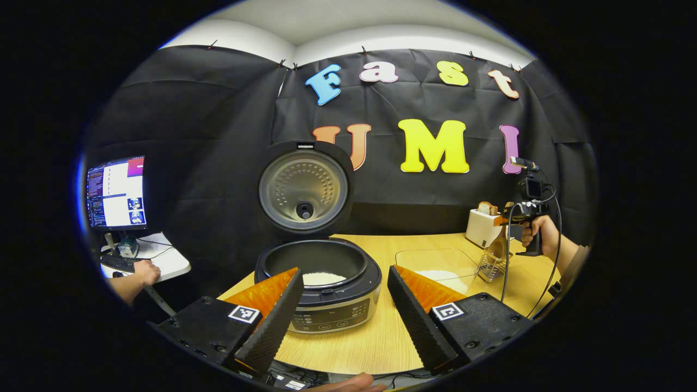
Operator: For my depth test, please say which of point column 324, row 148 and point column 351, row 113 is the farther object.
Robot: Between point column 351, row 113 and point column 324, row 148, the one that lies farther from the camera is point column 351, row 113.
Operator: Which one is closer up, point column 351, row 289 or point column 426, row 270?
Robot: Of point column 351, row 289 and point column 426, row 270, nearest the camera position is point column 351, row 289.
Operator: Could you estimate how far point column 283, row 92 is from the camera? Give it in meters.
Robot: The camera is separated from point column 283, row 92 by 0.841 m.
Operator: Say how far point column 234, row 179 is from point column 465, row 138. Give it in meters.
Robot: The distance of point column 234, row 179 from point column 465, row 138 is about 1.108 m.
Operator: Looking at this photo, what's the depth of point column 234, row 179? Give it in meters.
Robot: The distance between the lens and point column 234, row 179 is 0.734 m.
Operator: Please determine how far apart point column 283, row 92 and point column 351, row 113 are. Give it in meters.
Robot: The direct distance between point column 283, row 92 and point column 351, row 113 works out to 0.510 m.
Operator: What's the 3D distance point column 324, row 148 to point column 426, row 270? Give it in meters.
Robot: The distance of point column 324, row 148 from point column 426, row 270 is about 0.435 m.
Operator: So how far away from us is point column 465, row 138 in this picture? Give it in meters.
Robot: Looking through the camera, point column 465, row 138 is about 0.585 m away.
